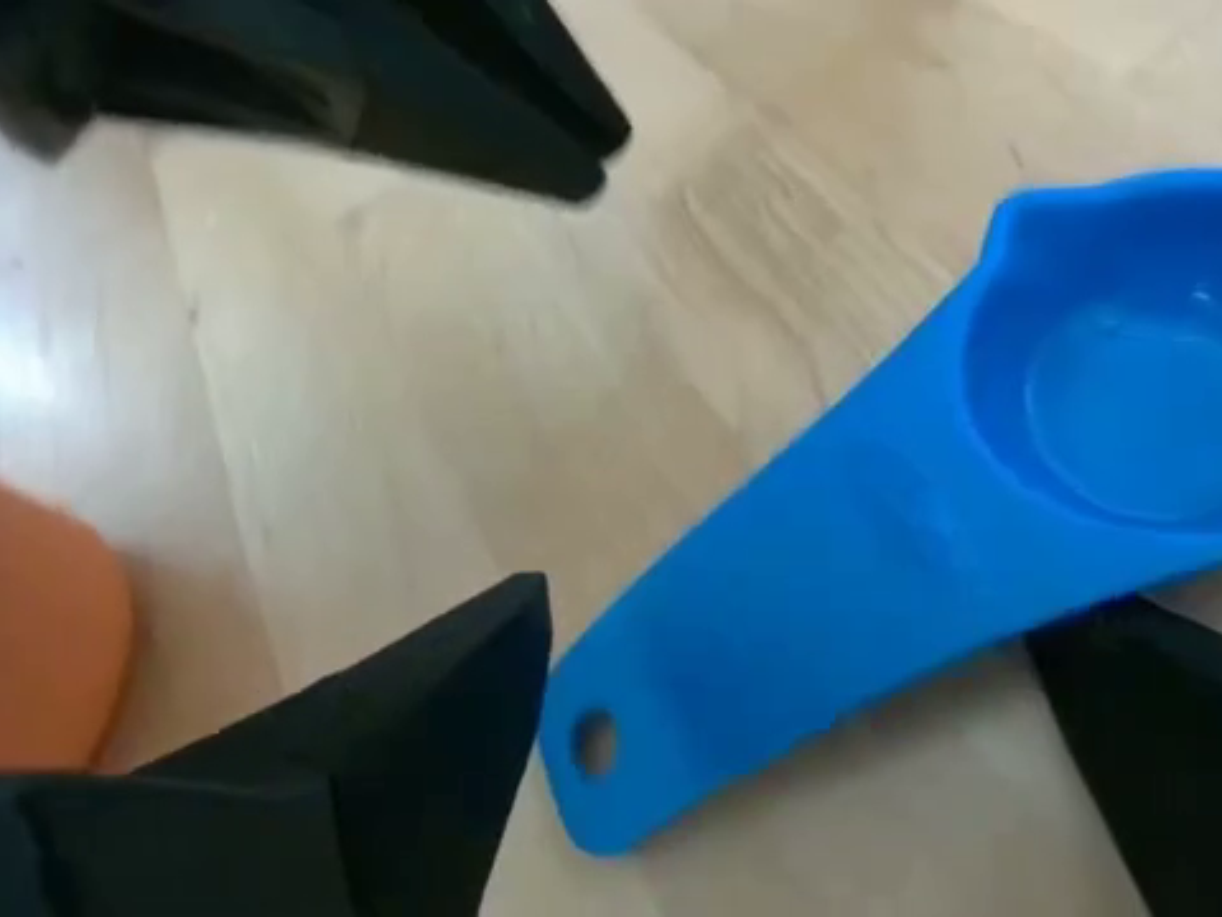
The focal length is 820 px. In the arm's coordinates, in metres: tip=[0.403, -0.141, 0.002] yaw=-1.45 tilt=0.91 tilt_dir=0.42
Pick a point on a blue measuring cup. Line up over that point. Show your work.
Blue measuring cup: at (1162, 396)
Going straight down, the gripper lands at: (790, 605)
Gap right in the image ≈ 0.051 m
Gap up in the image ≈ 0.023 m
Image right, in the arm's axes = (cos(yaw), sin(yaw)) = (cos(-1.45), sin(-1.45)) = (0.121, -0.993)
Image up, in the arm's axes = (-sin(yaw), cos(yaw)) = (0.993, 0.121)
Move = gap right × image right + gap up × image up = 0.051 × (0.121, -0.993) + 0.023 × (0.993, 0.121) = (0.029, -0.048) m
Goal = tip + move = (0.403, -0.141) + (0.029, -0.048) = (0.432, -0.189) m
Distance to move = √(0.029² + (-0.048)²) = 0.056 m
Already lined up (within 0.02 m)? 0.056 ≥ 0.02, so no
